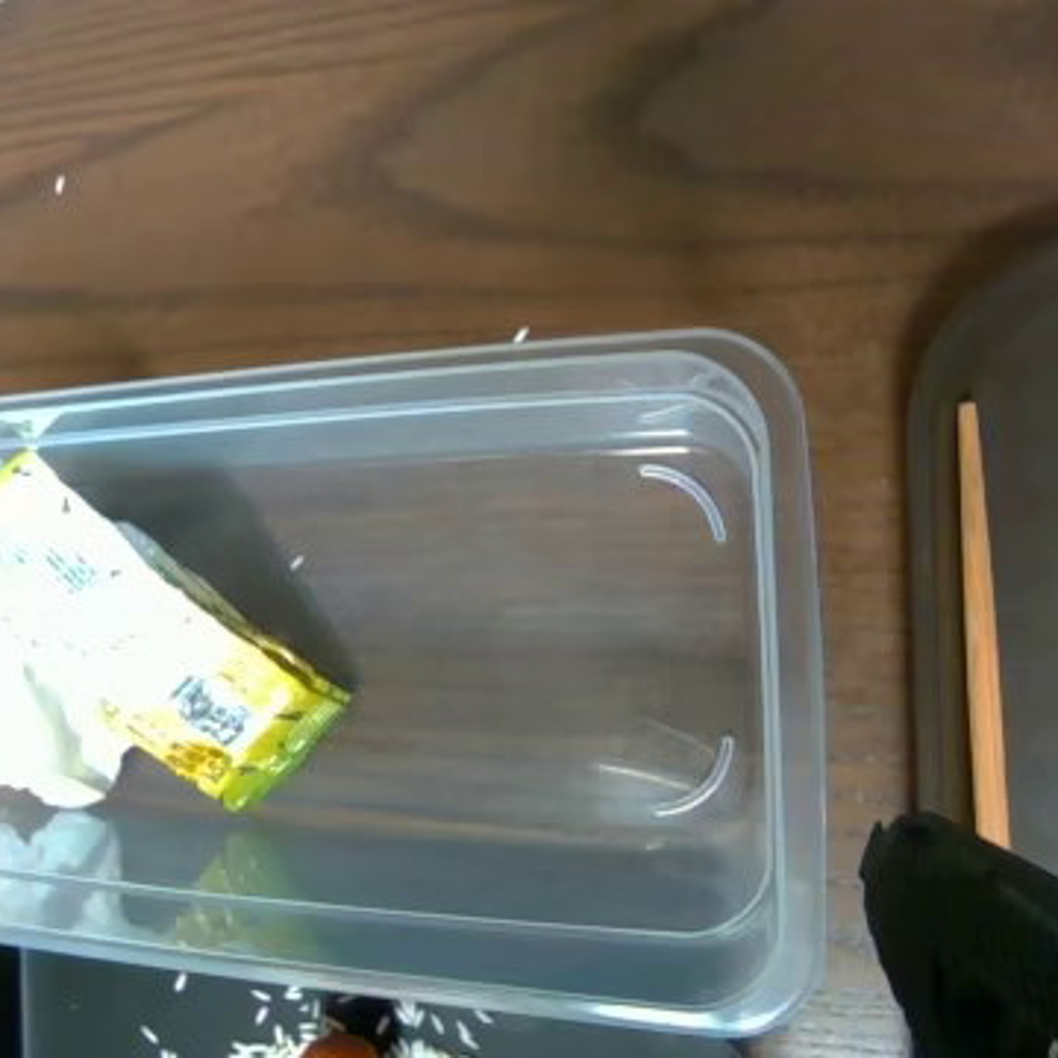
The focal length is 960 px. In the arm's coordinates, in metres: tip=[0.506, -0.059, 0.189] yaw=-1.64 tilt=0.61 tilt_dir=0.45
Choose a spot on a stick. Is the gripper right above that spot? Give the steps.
Stick: pixel (977, 553)
Where the gripper would land: (630, 693)
Offset right in the image ≈ 0.089 m
Offset up in the image ≈ 0.040 m
Image right, in the arm's axes = (cos(yaw), sin(yaw)) = (cos(-1.64), sin(-1.64)) = (-0.069, -0.998)
Image up, in the arm's axes = (-sin(yaw), cos(yaw)) = (0.998, -0.069)
Move = offset right * image right + offset up * image up = 0.089 * (-0.069, -0.998) + 0.040 * (0.998, -0.069) = (0.034, -0.092) m
New position = tip + move = (0.506, -0.059) + (0.034, -0.092) = (0.540, -0.151) m
Distance to move = sqrt(0.034^2 + (-0.092)^2) = 0.098 m
Lined up (within 0.02 m)? 0.098 >= 0.02, so no
